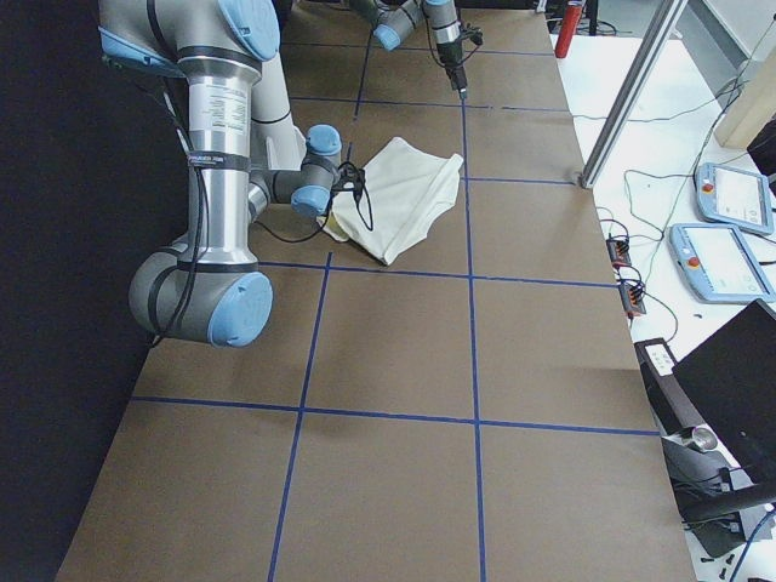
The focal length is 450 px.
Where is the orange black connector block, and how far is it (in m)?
(618, 250), 1.374 m
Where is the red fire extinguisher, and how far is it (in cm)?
(570, 20), 195.7 cm
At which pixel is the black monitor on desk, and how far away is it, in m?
(729, 377), 0.874 m
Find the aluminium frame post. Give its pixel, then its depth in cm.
(621, 120), 122.5 cm
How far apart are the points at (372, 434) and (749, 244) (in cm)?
134.0
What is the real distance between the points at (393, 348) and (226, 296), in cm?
54.9
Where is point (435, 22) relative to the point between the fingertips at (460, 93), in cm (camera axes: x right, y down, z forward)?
-9.6, -13.5, -16.6
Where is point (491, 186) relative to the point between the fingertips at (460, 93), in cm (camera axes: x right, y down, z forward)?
10.1, 29.9, -0.4
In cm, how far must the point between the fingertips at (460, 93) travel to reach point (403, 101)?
32.3
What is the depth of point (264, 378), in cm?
105.9
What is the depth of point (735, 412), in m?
0.881
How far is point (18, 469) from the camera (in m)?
0.782
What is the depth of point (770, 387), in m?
0.791
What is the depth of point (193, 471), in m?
0.942
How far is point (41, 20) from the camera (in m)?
0.753
